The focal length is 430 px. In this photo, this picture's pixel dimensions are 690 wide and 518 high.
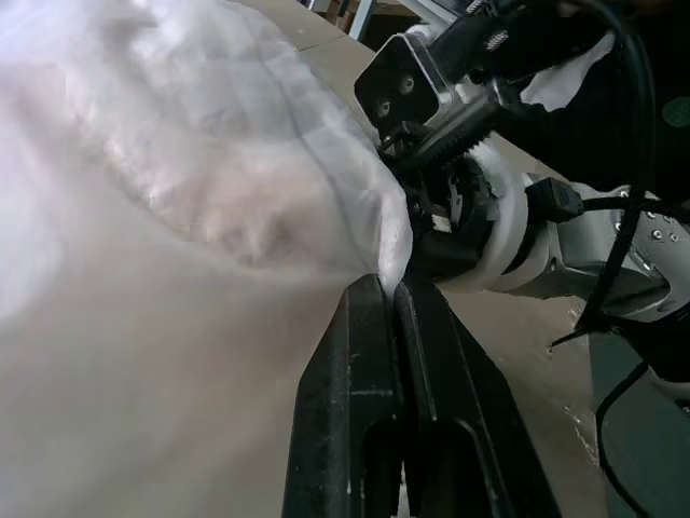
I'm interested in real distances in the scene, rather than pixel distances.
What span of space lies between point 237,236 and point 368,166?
0.034 m

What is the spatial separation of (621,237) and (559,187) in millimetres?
36

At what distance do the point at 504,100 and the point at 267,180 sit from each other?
7.2 centimetres

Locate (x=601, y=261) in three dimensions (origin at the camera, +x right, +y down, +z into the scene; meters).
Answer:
(0.114, 0.001, 0.188)

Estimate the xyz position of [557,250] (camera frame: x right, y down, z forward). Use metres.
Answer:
(0.092, -0.004, 0.183)

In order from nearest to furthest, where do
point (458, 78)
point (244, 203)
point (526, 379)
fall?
1. point (244, 203)
2. point (458, 78)
3. point (526, 379)

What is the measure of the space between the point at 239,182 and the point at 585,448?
0.283m

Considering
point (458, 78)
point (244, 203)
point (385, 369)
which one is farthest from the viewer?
point (458, 78)

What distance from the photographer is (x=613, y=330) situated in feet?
0.747

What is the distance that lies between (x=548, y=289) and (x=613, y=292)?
1.48 inches

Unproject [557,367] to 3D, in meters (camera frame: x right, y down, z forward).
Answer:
(0.152, 0.077, 0.301)

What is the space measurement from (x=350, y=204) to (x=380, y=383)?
47mm

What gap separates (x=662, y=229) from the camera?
20.1 cm

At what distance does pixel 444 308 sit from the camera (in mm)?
75

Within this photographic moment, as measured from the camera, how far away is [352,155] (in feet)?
0.333

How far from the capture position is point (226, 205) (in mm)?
90

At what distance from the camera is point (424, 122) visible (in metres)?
0.154

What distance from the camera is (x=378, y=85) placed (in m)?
0.167

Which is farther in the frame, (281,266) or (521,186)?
(521,186)

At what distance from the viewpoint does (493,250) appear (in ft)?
0.521

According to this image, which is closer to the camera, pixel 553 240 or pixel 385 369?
pixel 385 369

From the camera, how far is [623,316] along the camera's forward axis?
0.690 ft

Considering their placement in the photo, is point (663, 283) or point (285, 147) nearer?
point (285, 147)
